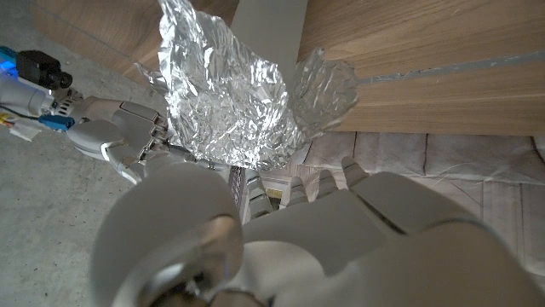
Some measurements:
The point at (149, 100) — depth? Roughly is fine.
80cm

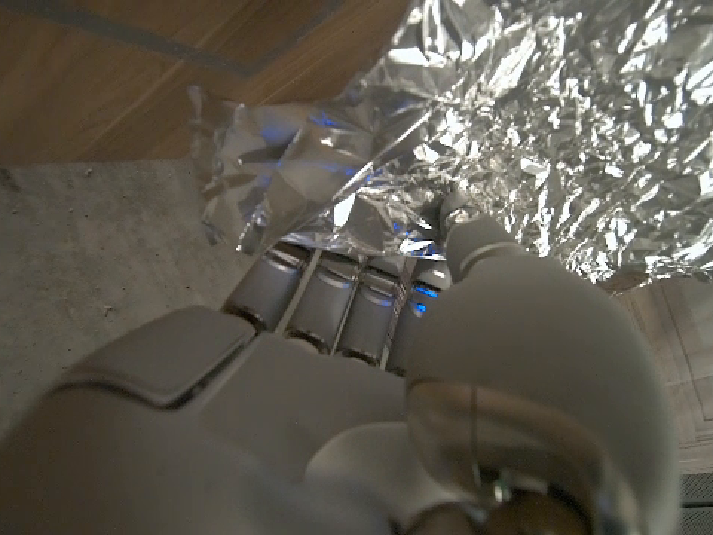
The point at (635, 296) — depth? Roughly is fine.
54cm

